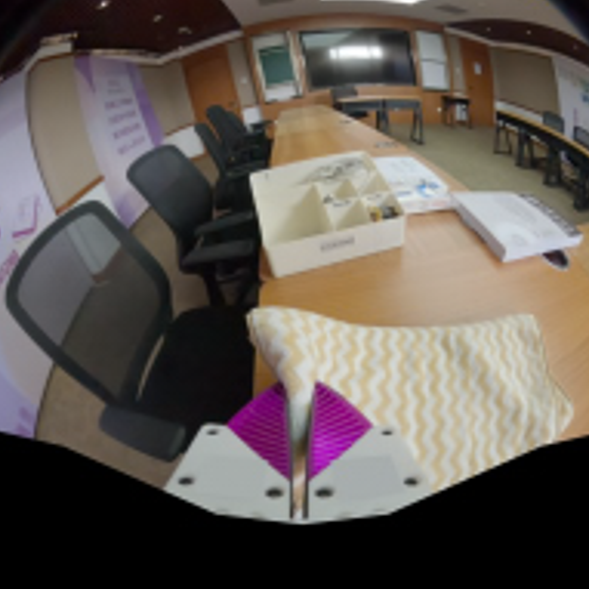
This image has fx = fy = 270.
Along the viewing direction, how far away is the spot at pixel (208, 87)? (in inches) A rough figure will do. ~150 in
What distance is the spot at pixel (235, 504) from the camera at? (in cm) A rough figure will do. ~6 cm
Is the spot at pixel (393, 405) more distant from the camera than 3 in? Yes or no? yes
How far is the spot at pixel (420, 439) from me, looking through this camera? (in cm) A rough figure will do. ~18 cm
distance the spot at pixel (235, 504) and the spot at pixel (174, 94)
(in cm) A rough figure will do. ~576 cm
